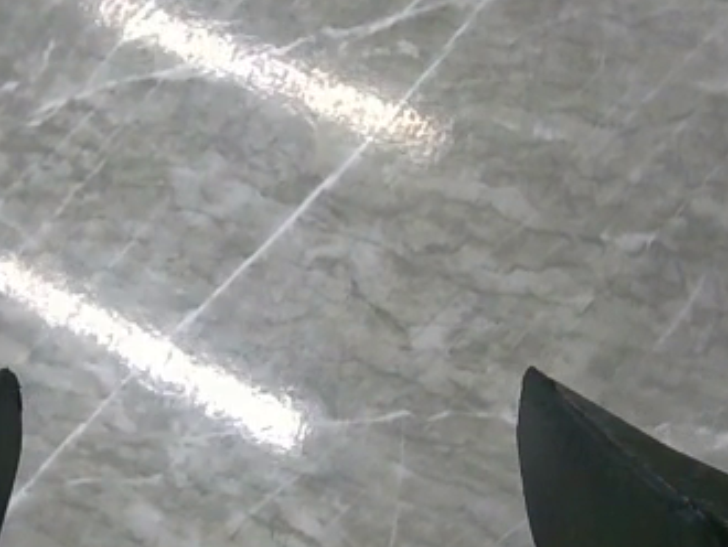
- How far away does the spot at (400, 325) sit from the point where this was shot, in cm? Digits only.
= 32.3
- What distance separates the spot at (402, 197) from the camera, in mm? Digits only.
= 323
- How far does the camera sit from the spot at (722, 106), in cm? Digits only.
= 29.8
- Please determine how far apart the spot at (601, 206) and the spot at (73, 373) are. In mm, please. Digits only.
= 220
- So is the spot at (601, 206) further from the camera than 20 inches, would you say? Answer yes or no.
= no
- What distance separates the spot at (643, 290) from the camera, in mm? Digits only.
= 303
